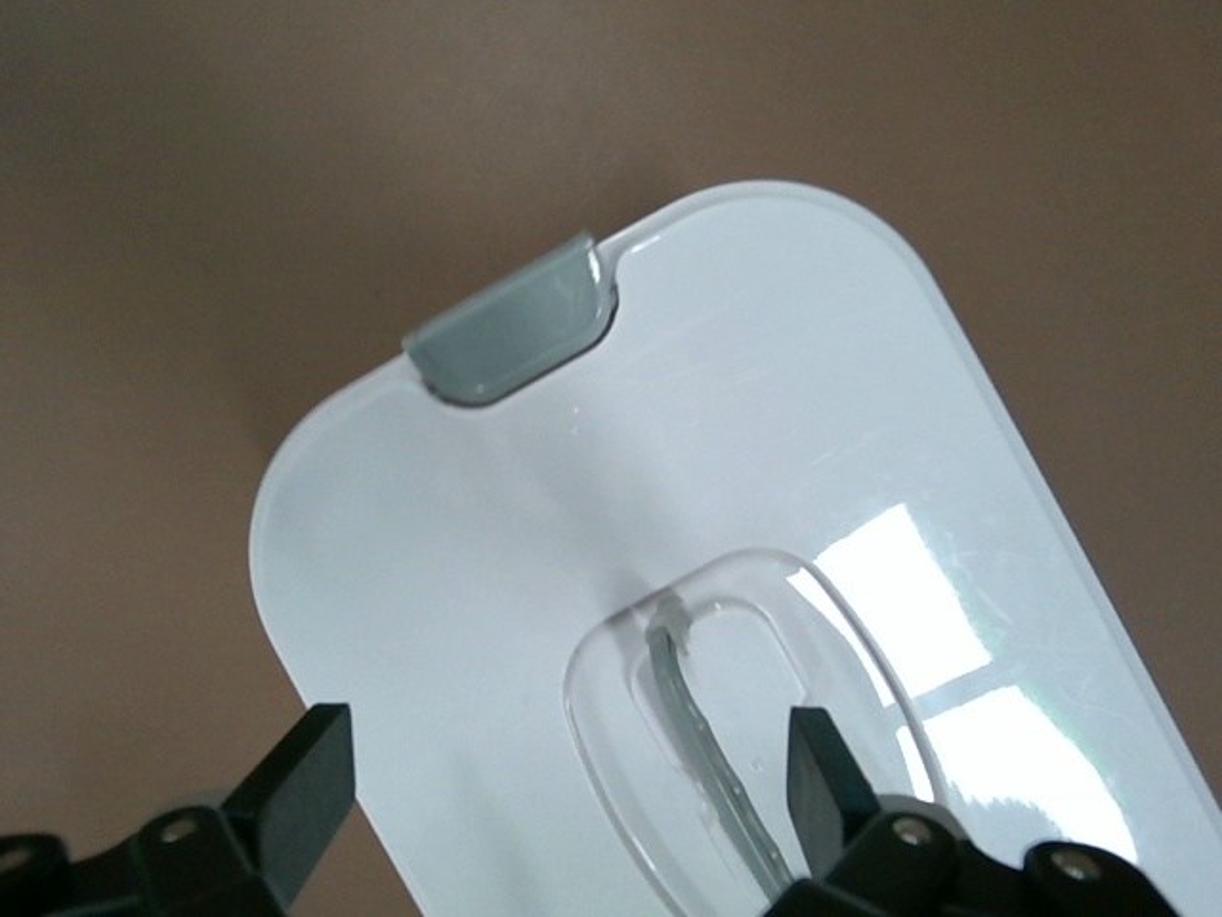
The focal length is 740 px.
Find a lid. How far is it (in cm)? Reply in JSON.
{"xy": [783, 419], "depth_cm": 22.2}
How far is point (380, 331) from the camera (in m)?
0.376
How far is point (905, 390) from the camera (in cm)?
22.0
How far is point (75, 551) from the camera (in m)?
0.384
